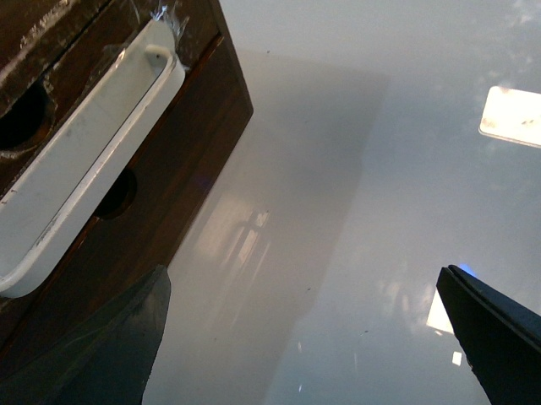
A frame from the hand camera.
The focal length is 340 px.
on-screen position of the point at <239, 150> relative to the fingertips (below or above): above
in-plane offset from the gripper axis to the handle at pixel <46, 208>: left by 13.3cm, down by 2.5cm
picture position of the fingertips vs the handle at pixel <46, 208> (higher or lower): lower
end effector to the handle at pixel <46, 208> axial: 8.4cm
